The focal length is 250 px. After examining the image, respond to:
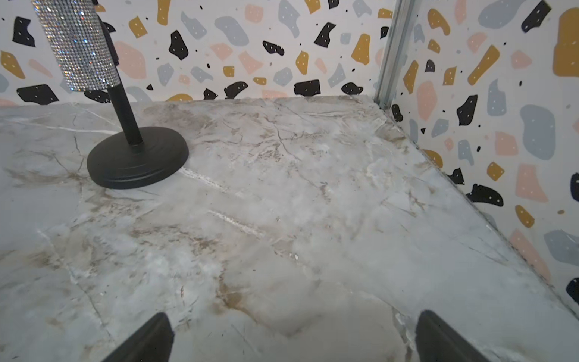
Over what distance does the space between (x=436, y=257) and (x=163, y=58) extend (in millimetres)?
512

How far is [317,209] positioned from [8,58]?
56.8 cm

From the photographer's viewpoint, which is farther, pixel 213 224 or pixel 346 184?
pixel 346 184

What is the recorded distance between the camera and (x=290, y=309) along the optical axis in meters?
0.197

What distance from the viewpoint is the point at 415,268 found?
22.6cm

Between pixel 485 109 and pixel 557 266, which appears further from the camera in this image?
pixel 485 109

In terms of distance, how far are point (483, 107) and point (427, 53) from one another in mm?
150

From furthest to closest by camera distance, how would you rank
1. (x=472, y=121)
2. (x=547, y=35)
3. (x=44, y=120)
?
1. (x=44, y=120)
2. (x=472, y=121)
3. (x=547, y=35)

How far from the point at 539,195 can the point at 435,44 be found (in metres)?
0.271

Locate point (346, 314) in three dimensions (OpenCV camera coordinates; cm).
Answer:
(4.4, 9.7, 19.5)

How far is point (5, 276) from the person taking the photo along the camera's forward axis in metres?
0.211

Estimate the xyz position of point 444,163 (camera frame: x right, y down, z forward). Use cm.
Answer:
(26.0, -2.8, 41.4)

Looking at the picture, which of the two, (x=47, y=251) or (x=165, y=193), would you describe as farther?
(x=165, y=193)

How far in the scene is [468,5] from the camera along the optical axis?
0.352 meters

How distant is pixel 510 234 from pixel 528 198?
49 mm

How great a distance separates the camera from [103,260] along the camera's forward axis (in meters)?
0.224

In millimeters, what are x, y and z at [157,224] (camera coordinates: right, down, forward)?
(-132, 41, 256)

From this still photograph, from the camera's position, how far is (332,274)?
0.722 ft

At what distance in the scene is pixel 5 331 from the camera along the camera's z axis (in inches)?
7.12

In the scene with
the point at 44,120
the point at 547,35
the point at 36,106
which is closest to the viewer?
the point at 547,35

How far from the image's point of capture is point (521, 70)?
0.952 ft

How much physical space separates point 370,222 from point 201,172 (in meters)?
0.210

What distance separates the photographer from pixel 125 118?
11.62 inches
